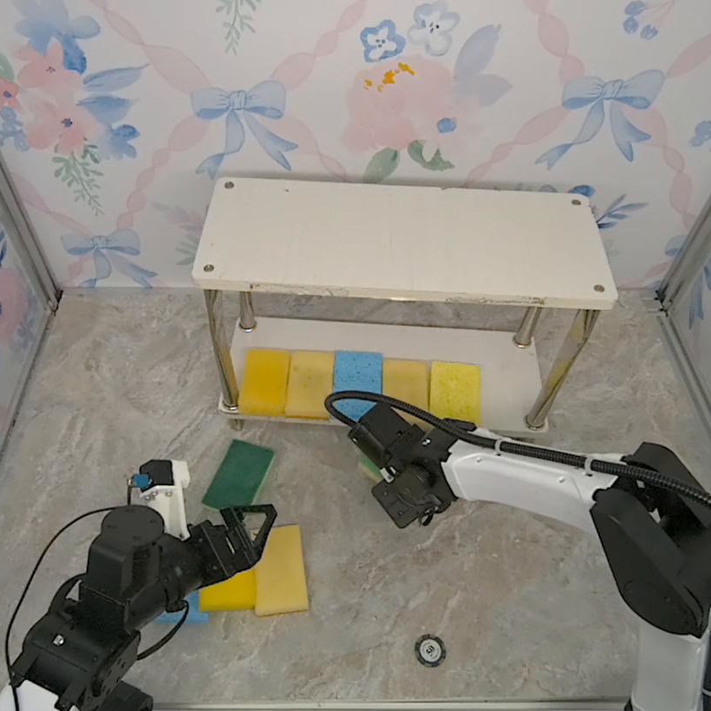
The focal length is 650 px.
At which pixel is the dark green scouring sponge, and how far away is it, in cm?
(244, 466), 98.0 cm
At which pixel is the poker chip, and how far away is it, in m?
(428, 651), 0.830 m
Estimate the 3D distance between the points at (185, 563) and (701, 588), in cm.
46.5
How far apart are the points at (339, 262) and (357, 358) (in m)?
0.279
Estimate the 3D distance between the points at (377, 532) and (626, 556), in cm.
46.2
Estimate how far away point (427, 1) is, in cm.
87.3
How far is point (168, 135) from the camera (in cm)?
101.6
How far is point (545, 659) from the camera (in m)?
0.826
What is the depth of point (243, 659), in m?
0.824
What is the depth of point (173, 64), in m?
0.935
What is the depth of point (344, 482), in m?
0.981
